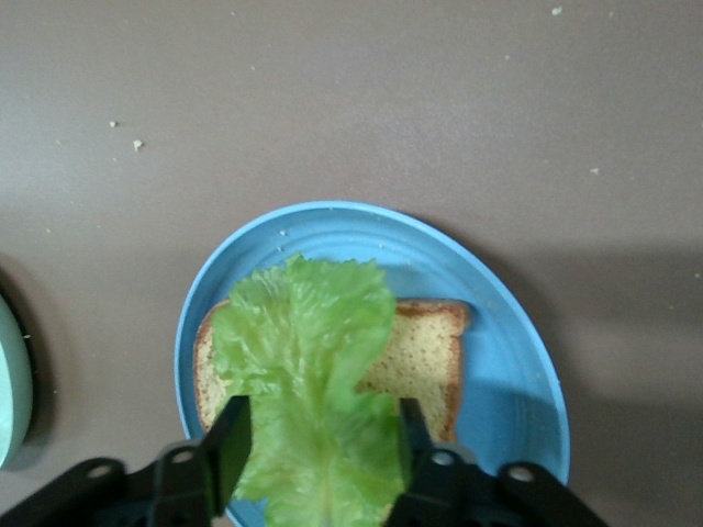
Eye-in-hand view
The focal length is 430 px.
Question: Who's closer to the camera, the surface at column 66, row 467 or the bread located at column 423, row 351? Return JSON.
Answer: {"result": "bread located at column 423, row 351"}

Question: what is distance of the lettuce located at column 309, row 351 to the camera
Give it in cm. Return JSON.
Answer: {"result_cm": 18.5}

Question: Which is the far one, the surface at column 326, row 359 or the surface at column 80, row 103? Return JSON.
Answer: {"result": "surface at column 80, row 103"}

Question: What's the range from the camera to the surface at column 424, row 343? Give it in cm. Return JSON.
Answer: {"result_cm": 17.9}

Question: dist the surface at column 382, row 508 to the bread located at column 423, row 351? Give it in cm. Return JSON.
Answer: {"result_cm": 7.7}

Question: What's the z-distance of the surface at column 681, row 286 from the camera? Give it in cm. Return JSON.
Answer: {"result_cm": 15.9}

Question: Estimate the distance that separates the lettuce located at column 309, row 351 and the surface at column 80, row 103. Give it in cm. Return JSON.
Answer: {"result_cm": 23.6}

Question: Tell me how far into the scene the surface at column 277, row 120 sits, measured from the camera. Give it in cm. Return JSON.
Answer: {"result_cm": 22.0}

